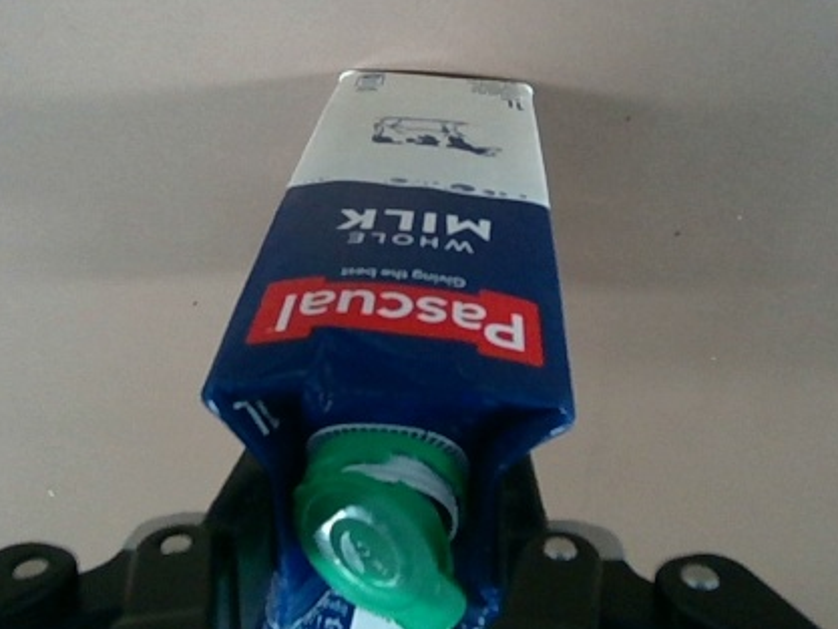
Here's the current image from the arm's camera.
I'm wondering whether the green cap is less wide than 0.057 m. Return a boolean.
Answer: True
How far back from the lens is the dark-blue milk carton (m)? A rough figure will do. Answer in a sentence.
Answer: In camera coordinates, the dark-blue milk carton has a depth of 0.14 m.
